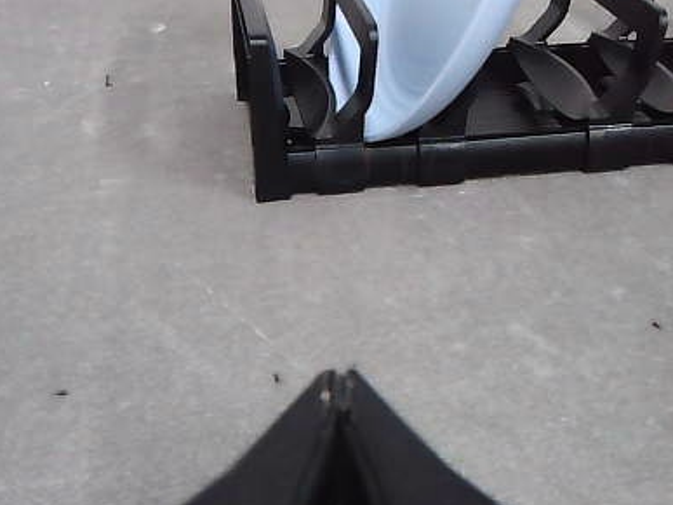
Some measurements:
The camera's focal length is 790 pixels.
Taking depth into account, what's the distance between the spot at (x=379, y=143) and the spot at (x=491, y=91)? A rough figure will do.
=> 11 cm
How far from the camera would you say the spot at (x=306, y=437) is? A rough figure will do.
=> 10 cm
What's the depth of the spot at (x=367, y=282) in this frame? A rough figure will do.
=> 32 cm
